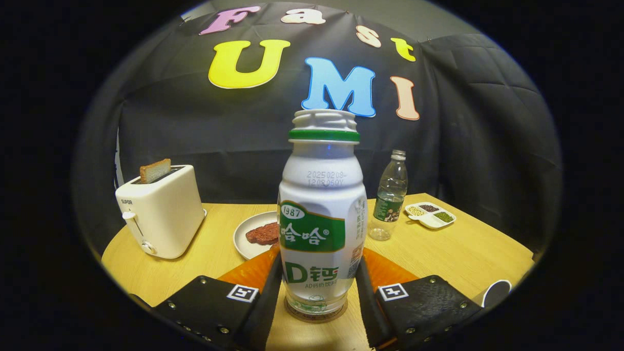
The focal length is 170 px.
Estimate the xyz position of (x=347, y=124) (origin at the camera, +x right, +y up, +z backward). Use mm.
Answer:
(18, 30, -81)

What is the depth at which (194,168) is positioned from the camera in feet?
1.601

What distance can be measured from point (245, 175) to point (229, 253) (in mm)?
347

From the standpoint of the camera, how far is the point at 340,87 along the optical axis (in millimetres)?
612

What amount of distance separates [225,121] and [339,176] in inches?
22.16

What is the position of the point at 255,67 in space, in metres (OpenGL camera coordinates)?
(-0.215, 0.458, -0.471)

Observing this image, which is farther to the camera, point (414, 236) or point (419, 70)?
point (419, 70)

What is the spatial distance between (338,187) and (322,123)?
0.119 ft

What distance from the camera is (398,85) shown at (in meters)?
0.688

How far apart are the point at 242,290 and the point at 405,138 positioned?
3.024 feet

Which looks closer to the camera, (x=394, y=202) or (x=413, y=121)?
(x=394, y=202)

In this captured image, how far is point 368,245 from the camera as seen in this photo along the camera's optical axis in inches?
12.52

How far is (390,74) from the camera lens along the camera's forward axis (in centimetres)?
66.2

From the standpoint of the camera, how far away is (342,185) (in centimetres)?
7.9

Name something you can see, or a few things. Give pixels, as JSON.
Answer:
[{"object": "coaster", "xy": [316, 314]}, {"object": "desk", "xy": [464, 252]}]

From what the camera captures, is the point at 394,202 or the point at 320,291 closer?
the point at 320,291

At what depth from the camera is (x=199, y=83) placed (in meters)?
0.411

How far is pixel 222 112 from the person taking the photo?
483 mm
